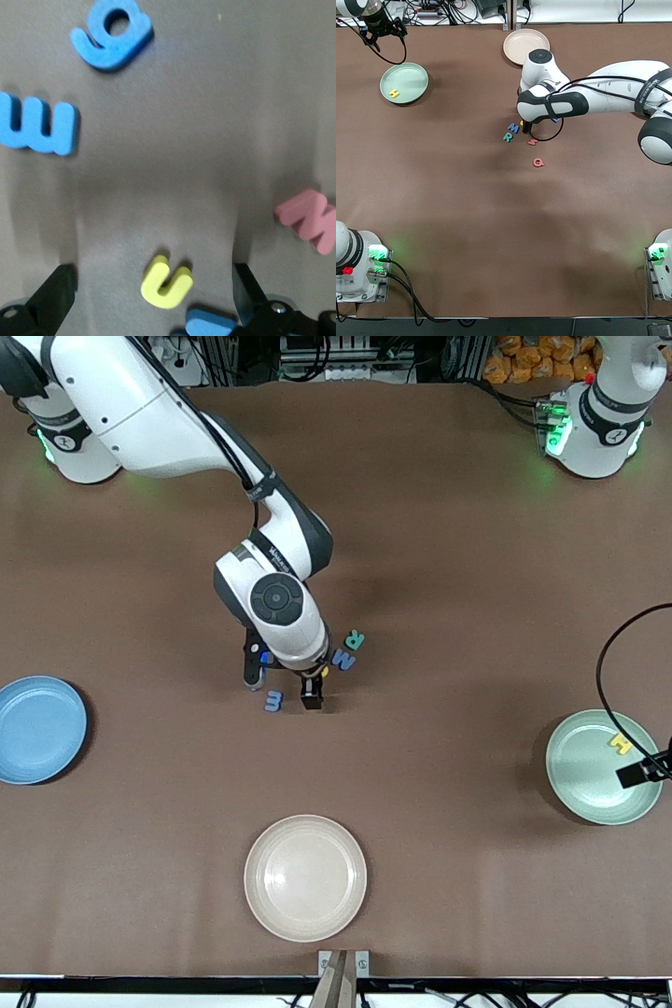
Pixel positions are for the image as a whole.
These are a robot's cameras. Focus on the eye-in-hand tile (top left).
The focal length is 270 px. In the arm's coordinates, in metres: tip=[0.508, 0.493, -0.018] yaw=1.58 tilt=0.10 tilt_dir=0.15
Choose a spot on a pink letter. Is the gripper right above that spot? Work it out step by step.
Pink letter: at (311, 220)
Where the gripper would land: (153, 267)
Error right in the picture ≈ 0.082 m
Error up in the picture ≈ 0.037 m
Picture right, in the arm's axes = (cos(yaw), sin(yaw)) = (cos(1.58), sin(1.58)) = (-0.009, 1.000)
Picture up, in the arm's axes = (-sin(yaw), cos(yaw)) = (-1.000, -0.009)
Move = error right · picture right + error up · picture up = 0.082 · (-0.009, 1.000) + 0.037 · (-1.000, -0.009) = (-0.038, 0.082) m
New position = tip + move = (0.508, 0.493) + (-0.038, 0.082) = (0.470, 0.575) m
Length of the move = √((-0.038)² + 0.082²) = 0.090 m
Lined up (within 0.02 m)? 0.090 ≥ 0.02, so no
